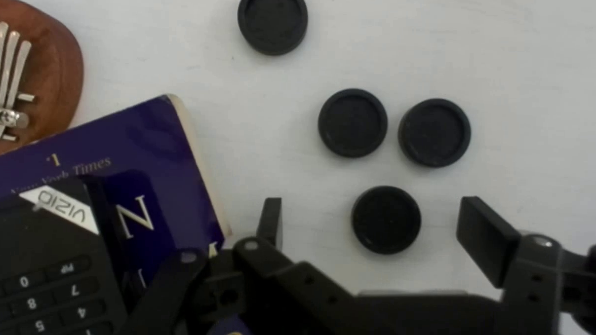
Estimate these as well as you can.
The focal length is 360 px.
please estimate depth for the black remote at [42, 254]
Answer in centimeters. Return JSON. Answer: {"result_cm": 11.5}
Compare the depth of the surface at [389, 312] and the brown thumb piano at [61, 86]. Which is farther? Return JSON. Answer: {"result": "brown thumb piano at [61, 86]"}
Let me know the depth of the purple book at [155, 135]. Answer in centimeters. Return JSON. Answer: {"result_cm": 13.9}
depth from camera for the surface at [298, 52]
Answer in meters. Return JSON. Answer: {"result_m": 0.166}
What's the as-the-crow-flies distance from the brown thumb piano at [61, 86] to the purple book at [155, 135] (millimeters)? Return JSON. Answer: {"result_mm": 52}
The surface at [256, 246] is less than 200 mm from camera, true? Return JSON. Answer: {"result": true}
